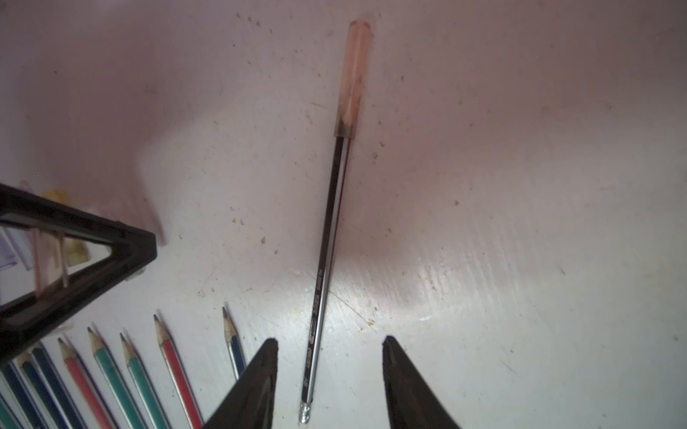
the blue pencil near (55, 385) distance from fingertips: 25.1 cm
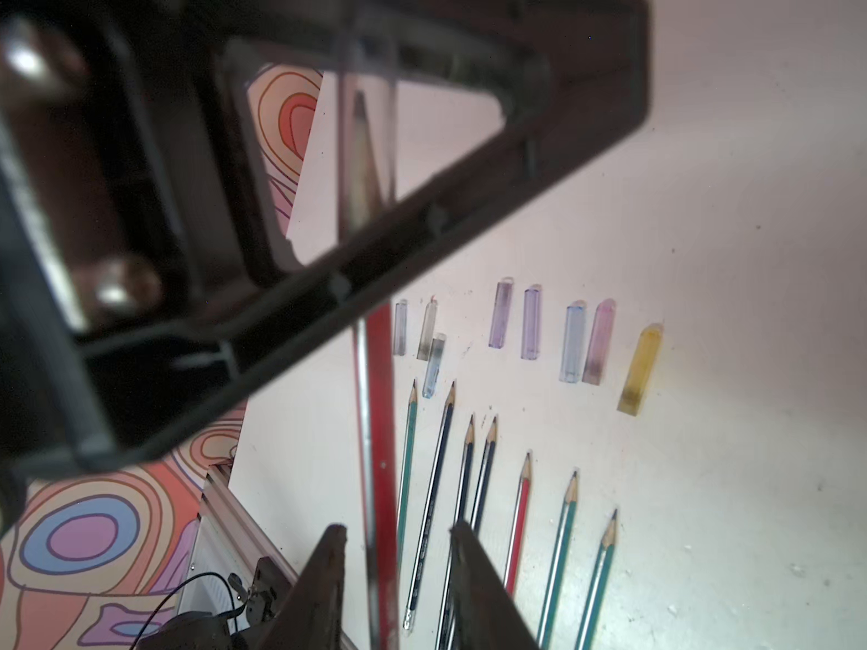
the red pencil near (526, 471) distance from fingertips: 18.7 cm
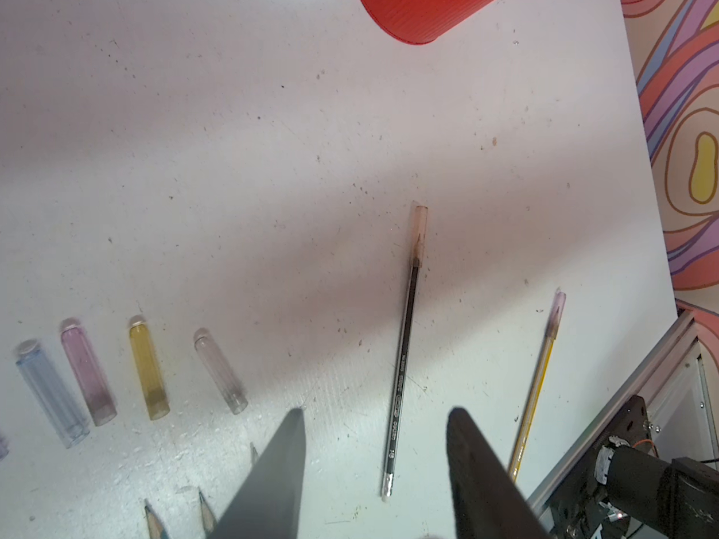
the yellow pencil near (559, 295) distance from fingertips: 37.9 cm
